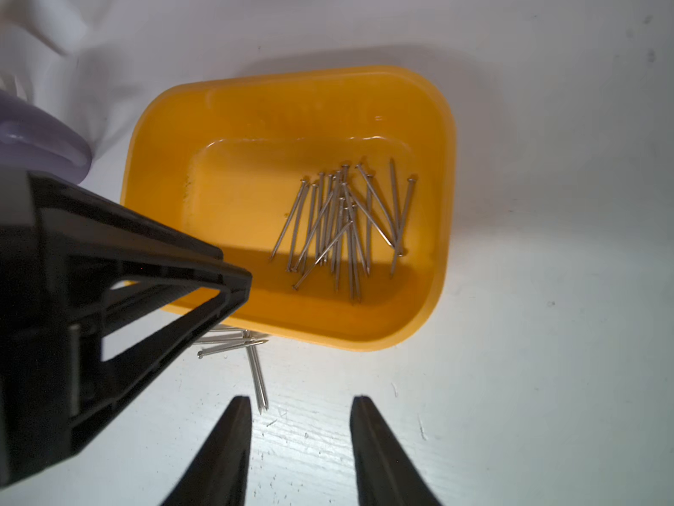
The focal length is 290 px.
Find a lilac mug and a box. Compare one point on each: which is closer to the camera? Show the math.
Lilac mug: at (36, 134), depth ≈ 27.0 cm
Box: at (444, 216), depth ≈ 16.1 cm
Comparison: 16.1 < 27.0
Closer to the camera: box
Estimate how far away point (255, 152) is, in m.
0.271
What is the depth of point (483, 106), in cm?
21.8
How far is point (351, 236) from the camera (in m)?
0.235
